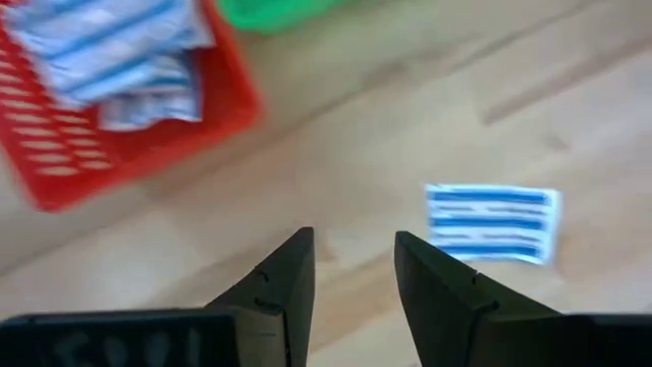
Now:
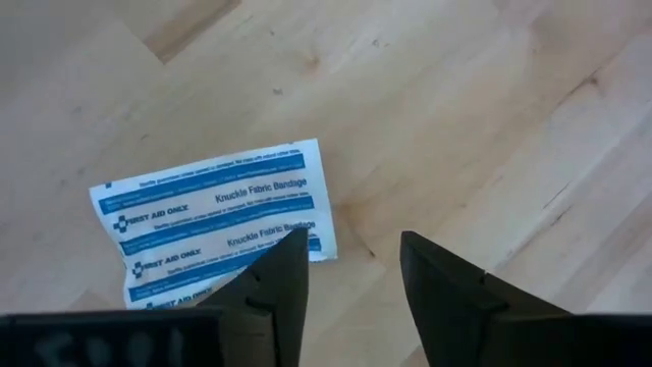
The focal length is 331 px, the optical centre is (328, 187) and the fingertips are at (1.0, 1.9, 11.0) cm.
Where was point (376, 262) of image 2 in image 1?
[558, 277]
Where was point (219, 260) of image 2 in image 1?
[478, 245]
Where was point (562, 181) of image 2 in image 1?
out of view
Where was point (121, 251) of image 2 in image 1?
[430, 223]
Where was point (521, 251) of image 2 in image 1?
out of view
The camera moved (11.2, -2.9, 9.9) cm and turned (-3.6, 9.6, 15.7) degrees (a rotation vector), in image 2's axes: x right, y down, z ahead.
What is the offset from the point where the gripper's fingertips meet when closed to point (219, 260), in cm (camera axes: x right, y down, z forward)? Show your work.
Same point in image 1: (478, 245)
Lens distortion: small
With the camera's turn undone = (478, 245) rotated by (3.6, -9.6, -15.7) degrees = (422, 189)
Parallax in x = 422 - 219 = 203 px
Pixels from centre = 422 - 328 = 94 px
Depth = (focal length · move right - pixels from centre · move ahead) / parallax = (331 · 11.2 - 94 · 9.9) / 203 = (3707.2 - 930.6) / 203 = 2776.6 / 203 = 13.7 cm
Right of the camera = (x - centre x) · depth / focal length = (219 - 328) · 13.7 / 331 = -4.5 cm
Down from the camera = (y - centre y) · depth / focal length = (260 - 187) · 13.7 / 331 = 3.0 cm
Offset = (right, down, depth) - fingertips = (-4.5, 3.0, 13.7) - (1.0, 1.9, 11.0) = (-5.5, 1.1, 2.7) cm
Would the fingertips close on that exact spot? no
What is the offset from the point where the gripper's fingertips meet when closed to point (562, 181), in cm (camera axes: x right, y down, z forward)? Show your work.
Same point in image 1: out of view, so can't triangulate
Depth by eye ≈ 18.1 cm
Right of the camera ≈ 13.0 cm
Down from the camera ≈ -0.3 cm
Offset = (right, down, depth) - fingertips = (13.0, -0.3, 18.1) - (1.0, 1.9, 11.0) = (12.0, -2.2, 7.1) cm
Would the fingertips close on that exact spot? no
